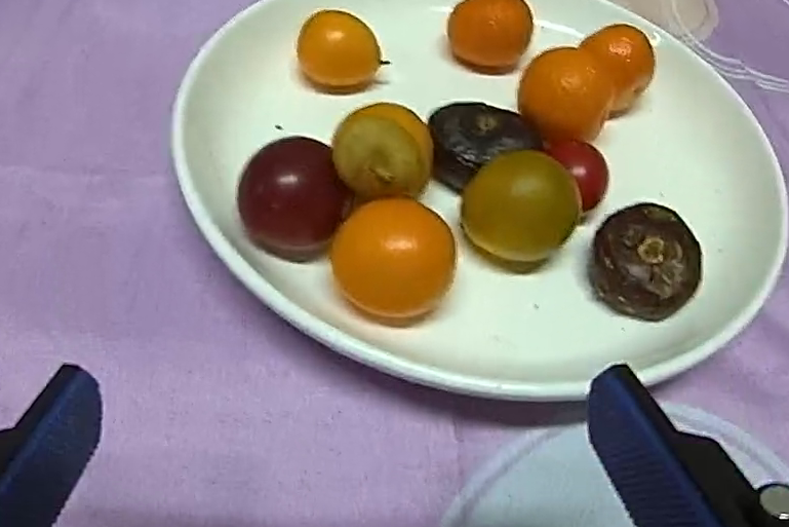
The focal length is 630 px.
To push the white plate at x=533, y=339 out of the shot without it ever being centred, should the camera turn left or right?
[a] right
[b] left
[b] left
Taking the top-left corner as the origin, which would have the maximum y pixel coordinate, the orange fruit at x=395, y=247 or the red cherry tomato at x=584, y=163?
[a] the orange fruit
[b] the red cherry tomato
[a] the orange fruit
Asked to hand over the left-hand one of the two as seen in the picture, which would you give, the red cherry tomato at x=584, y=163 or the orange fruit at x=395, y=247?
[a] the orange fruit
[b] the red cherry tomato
[a] the orange fruit
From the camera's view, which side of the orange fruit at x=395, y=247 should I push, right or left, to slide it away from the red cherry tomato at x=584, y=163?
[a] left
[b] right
[b] right
